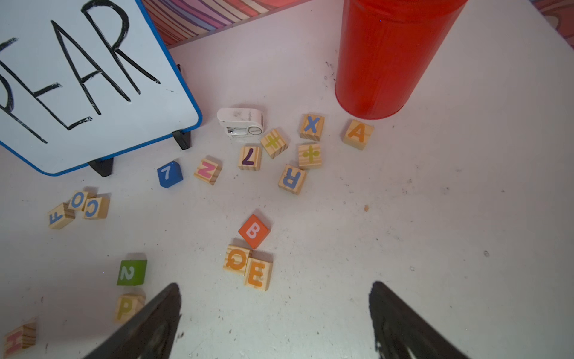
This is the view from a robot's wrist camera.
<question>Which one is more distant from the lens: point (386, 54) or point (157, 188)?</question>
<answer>Point (157, 188)</answer>
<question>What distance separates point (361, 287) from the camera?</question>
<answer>Roughly 23.3 centimetres</answer>
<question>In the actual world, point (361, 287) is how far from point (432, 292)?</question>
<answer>Roughly 7.4 centimetres</answer>
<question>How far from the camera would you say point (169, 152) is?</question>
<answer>Roughly 34.4 centimetres</answer>
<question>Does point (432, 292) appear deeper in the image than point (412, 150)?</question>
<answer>No</answer>
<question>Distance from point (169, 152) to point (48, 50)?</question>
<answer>Roughly 17.1 centimetres</answer>
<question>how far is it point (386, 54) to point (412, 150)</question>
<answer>Roughly 12.7 centimetres</answer>
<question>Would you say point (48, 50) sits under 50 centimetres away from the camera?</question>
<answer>Yes</answer>
